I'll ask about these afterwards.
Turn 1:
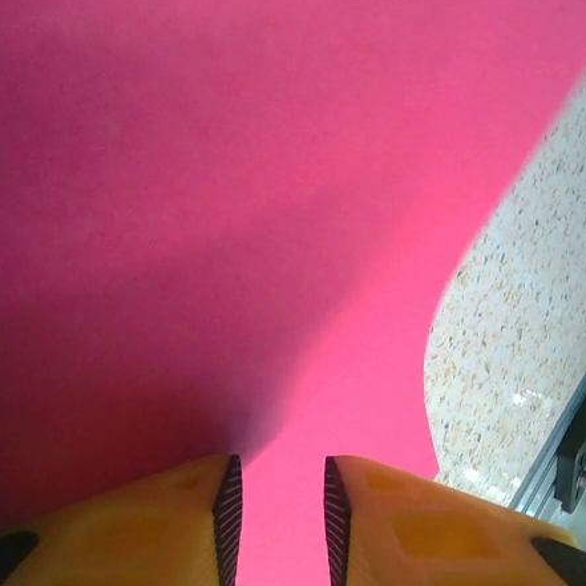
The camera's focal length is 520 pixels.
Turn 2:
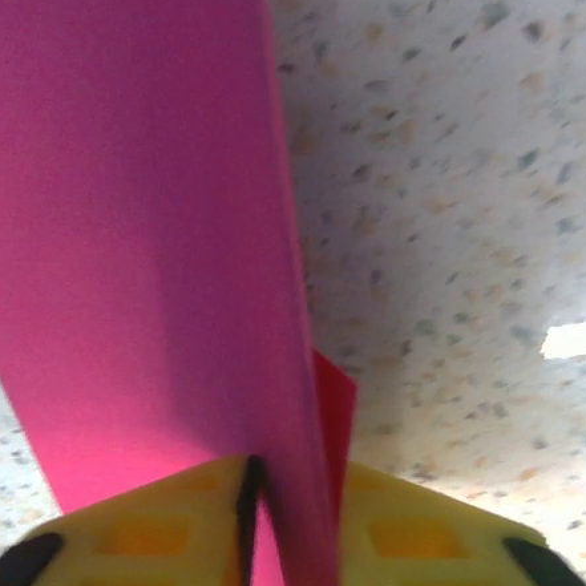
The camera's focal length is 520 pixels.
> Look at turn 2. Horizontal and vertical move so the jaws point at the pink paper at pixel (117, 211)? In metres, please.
left 0.029 metres / up 0.044 metres
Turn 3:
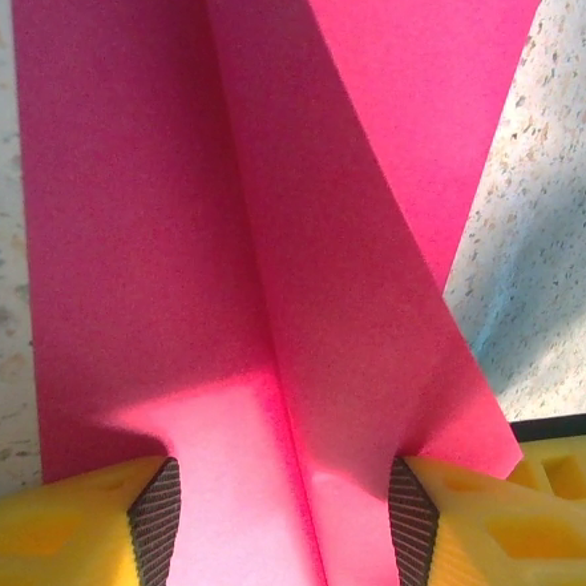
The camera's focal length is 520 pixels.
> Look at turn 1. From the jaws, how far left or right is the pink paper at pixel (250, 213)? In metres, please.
left 0.005 metres
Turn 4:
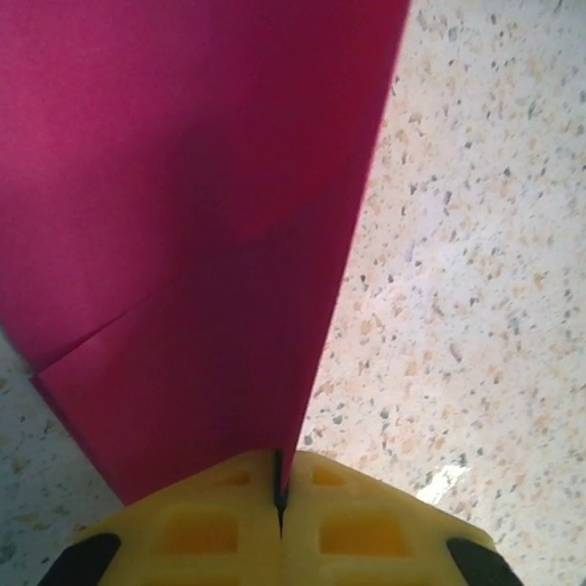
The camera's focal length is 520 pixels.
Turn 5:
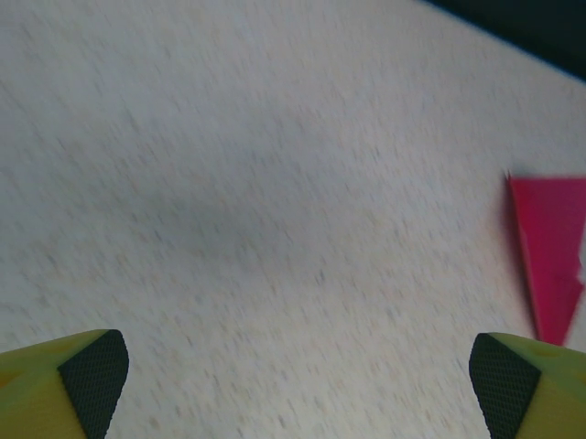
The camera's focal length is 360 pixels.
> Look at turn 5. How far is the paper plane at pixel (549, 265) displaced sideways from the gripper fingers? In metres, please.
right 0.233 metres
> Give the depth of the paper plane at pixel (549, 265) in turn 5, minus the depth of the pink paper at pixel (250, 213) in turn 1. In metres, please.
0.247 metres
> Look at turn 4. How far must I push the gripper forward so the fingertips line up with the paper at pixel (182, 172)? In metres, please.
0.024 metres
